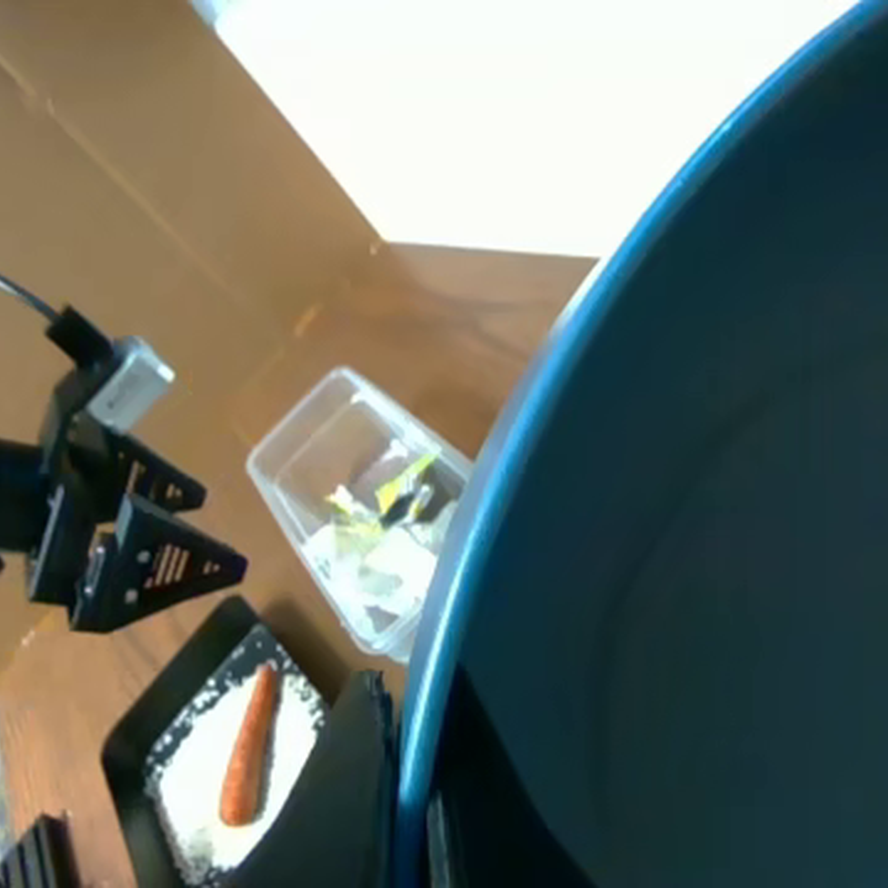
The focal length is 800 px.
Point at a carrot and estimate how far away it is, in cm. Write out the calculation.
Position in the image: (245, 773)
Endpoints: (236, 823), (262, 668)
Apparent span = √((262 - 236)² + (823 - 668)²) = 157 px
Actual span ≈ 12.3 cm
Distance from the camera = focal length × actual span / apparent span = 800 × 12.3 / 157 = 62.7 cm
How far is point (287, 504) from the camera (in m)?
0.69
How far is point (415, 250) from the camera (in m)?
1.05
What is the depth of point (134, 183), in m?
0.97
